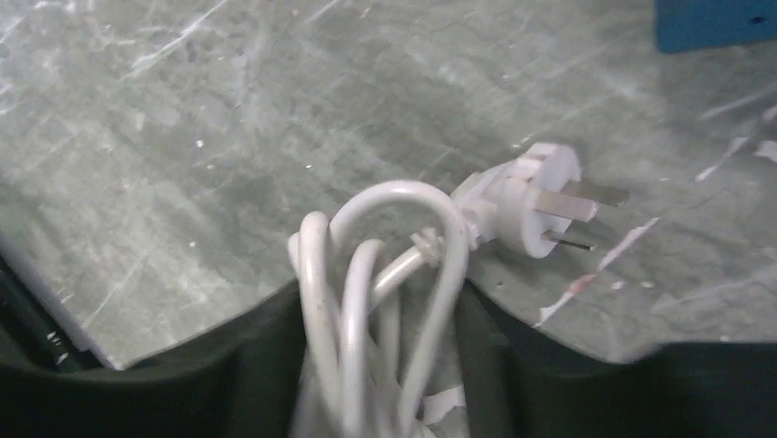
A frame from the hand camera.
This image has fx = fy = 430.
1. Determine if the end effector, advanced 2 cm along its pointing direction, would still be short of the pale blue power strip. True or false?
true
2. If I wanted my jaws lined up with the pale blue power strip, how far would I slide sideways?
right 8.5 cm
